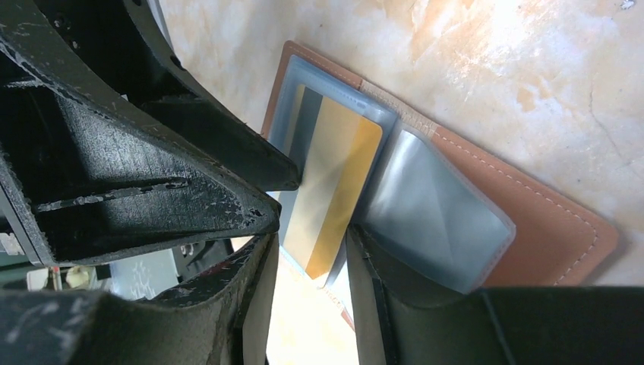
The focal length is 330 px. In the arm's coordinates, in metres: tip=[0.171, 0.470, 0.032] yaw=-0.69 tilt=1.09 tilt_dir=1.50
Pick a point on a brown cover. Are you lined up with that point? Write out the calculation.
Brown cover: pixel (564, 241)
Where the gripper would land if lowered straight down: (323, 228)
Gap right in the picture ≈ 0.090 m
Gap up in the picture ≈ 0.008 m (measured in the arm's xy plane; from this camera angle, the point appears below the landing spot)
Picture right, in the arm's axes = (cos(yaw), sin(yaw)) = (cos(-0.69), sin(-0.69)) = (0.771, -0.637)
Picture up, in the arm's axes = (-sin(yaw), cos(yaw)) = (0.637, 0.771)
Move = gap right × picture right + gap up × picture up = 0.090 × (0.771, -0.637) + 0.008 × (0.637, 0.771) = (0.074, -0.051) m
Goal = tip + move = (0.171, 0.470) + (0.074, -0.051) = (0.245, 0.419) m
Length of the move = √(0.074² + (-0.051)²) = 0.090 m
Lined up (within 0.02 m)? 0.090 ≥ 0.02, so no
